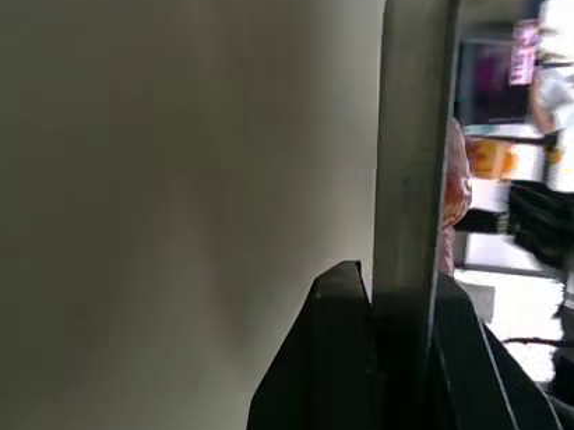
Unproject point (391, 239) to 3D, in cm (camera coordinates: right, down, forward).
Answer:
(1.3, 0.3, 6.6)

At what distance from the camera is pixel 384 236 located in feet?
0.221

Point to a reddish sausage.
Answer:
(455, 186)

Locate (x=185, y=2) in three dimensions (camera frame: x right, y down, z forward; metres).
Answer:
(-0.020, -0.042, 0.111)

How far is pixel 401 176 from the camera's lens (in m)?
0.064

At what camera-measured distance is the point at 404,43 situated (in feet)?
0.210

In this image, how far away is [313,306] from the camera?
0.244ft

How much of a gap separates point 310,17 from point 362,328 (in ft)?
0.368

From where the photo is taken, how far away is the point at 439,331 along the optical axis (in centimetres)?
6.7

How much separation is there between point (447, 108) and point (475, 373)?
31 mm

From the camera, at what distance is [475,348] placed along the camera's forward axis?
0.065 metres

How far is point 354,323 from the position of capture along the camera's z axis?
0.230ft

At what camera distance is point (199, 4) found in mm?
115
